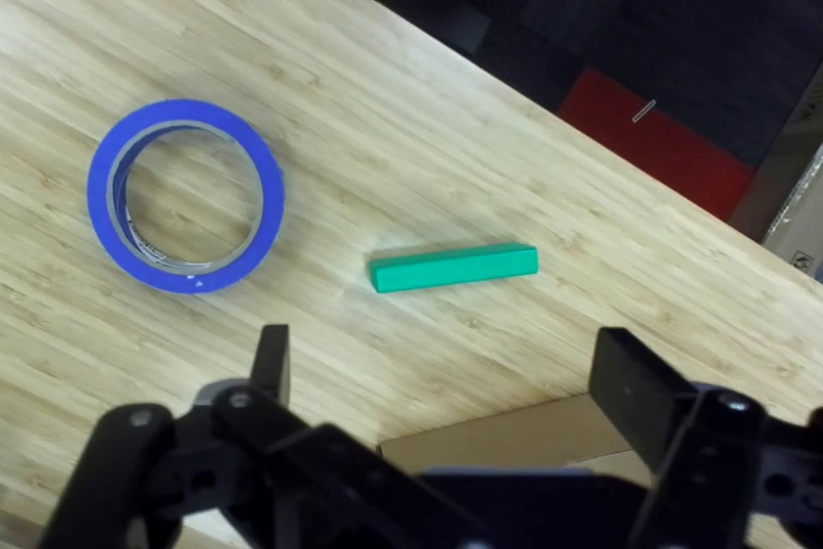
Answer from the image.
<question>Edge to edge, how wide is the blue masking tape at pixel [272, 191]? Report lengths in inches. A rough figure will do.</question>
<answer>4 in</answer>
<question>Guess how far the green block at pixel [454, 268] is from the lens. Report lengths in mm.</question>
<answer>306 mm</answer>
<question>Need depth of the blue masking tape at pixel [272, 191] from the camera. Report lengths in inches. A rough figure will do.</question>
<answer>12 in</answer>
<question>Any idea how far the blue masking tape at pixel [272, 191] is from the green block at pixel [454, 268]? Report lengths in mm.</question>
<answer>107 mm</answer>
